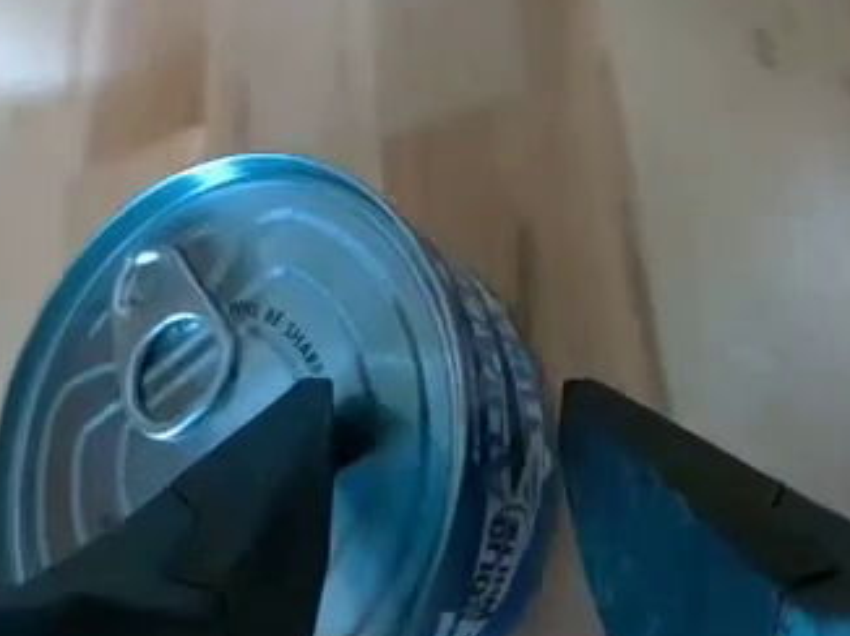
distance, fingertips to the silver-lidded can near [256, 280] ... 1.3 inches
